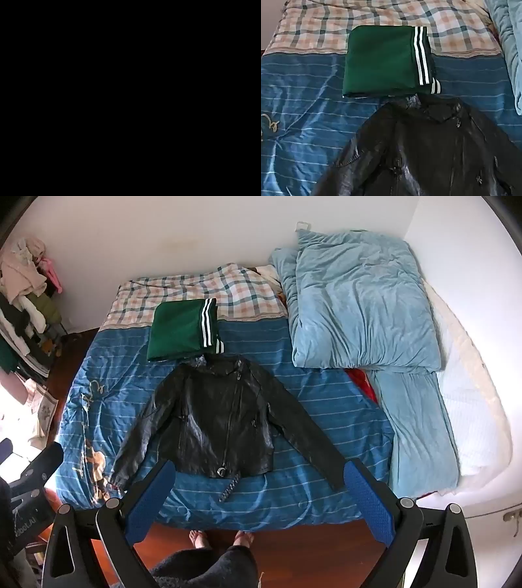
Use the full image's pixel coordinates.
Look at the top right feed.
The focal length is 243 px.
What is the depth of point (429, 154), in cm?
66.6
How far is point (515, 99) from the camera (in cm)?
73.2
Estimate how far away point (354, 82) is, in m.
0.75
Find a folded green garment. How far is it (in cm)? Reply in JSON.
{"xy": [387, 61], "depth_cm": 74.1}
